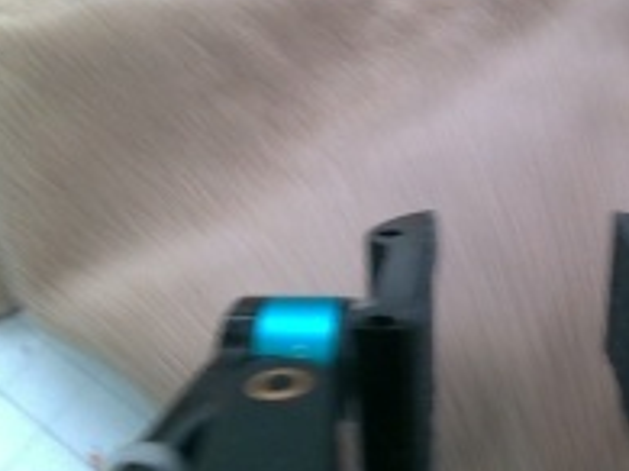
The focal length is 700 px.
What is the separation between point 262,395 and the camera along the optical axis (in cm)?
7.4

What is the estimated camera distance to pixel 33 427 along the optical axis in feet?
0.775

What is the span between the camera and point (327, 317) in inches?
3.43

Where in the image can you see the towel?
[337,59]

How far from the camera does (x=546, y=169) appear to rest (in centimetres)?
19.0

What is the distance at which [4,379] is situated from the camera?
0.250m

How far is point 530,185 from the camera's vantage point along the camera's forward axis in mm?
188

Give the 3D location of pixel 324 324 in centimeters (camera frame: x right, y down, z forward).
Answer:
(0.2, 1.1, 8.7)

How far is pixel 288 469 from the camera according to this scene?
6.2 cm

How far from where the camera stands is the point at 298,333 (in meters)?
0.087

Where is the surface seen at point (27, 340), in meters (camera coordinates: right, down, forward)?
(-0.094, 0.035, 0.257)
